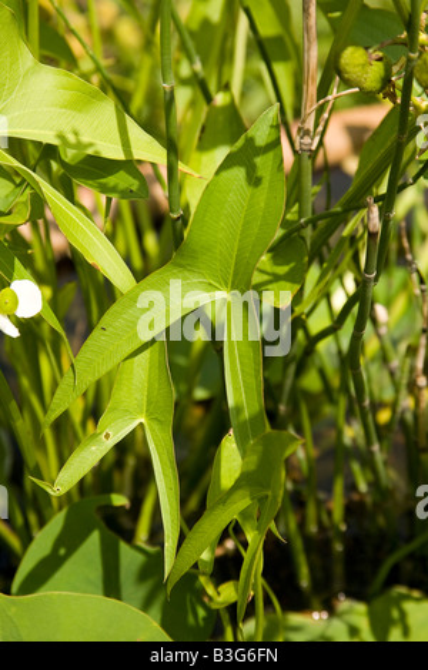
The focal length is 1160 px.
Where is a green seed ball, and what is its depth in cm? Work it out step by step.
Position in the image: (364, 69)
Endpoints: (338, 60), (390, 79)
Size in pixels = √((390 − 338)² + (79 − 60)²) = 55 px
Actual size ≈ 2.0 cm
Distance = focal length × actual size ÷ size in pixels = 1160 × 2.0 ÷ 55 = 42.2 cm
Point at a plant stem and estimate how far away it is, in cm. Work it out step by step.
Position in the image: (357, 344)
Endpoints: (371, 198), (383, 489)
Size in pixels = √((383 − 371)² + (489 − 198)²) = 291 px
Actual size ≈ 13.5 cm
Distance = focal length × actual size ÷ size in pixels = 1160 × 13.5 ÷ 291 = 53.8 cm
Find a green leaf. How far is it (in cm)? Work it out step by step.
Position in the image: (200, 257)
Endpoints: (49, 422), (280, 140)
Size in pixels = √((280 − 49)² + (422 − 140)²) = 365 px
Actual size ≈ 14.7 cm
Distance = focal length × actual size ÷ size in pixels = 1160 × 14.7 ÷ 365 = 46.7 cm
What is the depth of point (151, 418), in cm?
48.7
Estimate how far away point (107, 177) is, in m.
0.499
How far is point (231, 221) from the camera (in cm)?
47.0
